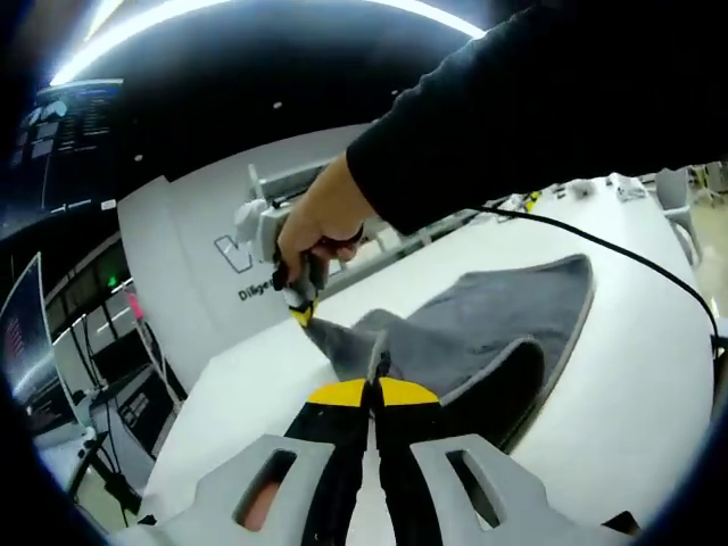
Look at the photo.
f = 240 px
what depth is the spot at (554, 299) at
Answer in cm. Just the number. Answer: 26.9
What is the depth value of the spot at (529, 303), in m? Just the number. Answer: 0.303
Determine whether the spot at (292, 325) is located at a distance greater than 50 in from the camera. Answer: no
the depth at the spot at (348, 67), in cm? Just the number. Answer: 197.8
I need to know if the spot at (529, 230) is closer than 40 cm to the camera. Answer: no
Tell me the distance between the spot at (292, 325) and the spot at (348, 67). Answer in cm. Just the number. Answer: 273.6
